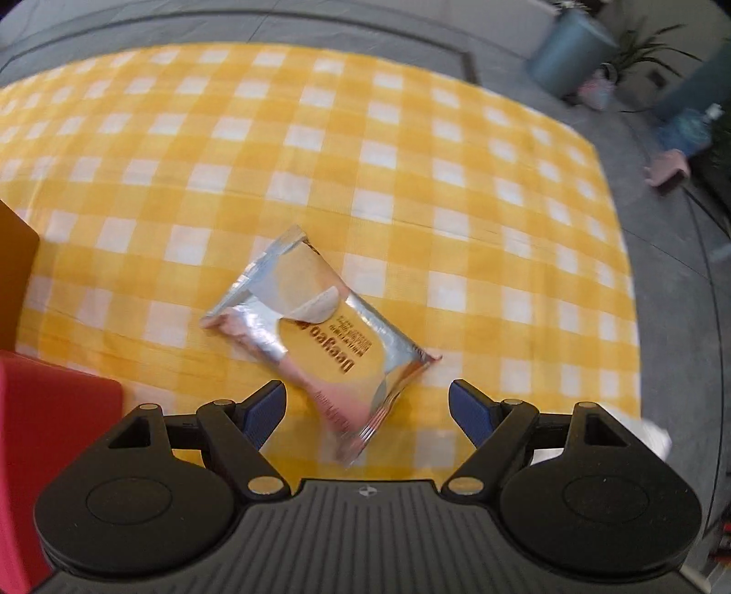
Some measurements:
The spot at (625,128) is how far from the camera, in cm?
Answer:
I'd say 120.5 centimetres.
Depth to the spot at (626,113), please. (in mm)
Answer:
1287 millimetres, roughly.
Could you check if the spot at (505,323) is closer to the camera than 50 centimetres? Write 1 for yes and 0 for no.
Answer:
1
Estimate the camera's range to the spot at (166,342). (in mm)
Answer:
The depth is 180 millimetres.
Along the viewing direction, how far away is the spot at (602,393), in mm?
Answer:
Maybe 234 millimetres.
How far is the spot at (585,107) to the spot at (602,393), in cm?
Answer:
The distance is about 154.9 centimetres.
